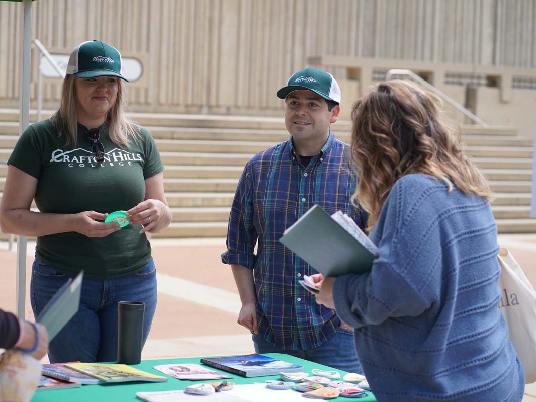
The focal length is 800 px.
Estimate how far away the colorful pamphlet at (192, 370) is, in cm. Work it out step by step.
Edges: (153, 367), (231, 377)
Actual size ≈ 24.7 cm
Apparent size = √((231 - 153)² + (377 - 367)²) = 79 px
Depth = focal length · actual size / apparent size = 800 · 24.7 / 79 = 250.1 cm
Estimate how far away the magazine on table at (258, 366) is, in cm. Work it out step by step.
Edges: (205, 365), (299, 365)
Actual size ≈ 30.2 cm
Apparent size = 299 - 205 = 94 px
Depth = focal length · actual size / apparent size = 800 · 30.2 / 94 = 257.0 cm
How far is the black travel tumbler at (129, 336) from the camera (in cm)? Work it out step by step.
Edges: (131, 300), (131, 365)
Actual size ≈ 20.2 cm
Apparent size = 365 - 300 = 65 px
Depth = focal length · actual size / apparent size = 800 · 20.2 / 65 = 248.6 cm
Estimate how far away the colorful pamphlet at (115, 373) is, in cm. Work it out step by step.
Edges: (64, 364), (167, 380)
Actual size ≈ 31.2 cm
Apparent size = √((167 - 64)² + (380 - 364)²) = 104 px
Depth = focal length · actual size / apparent size = 800 · 31.2 / 104 = 240.0 cm
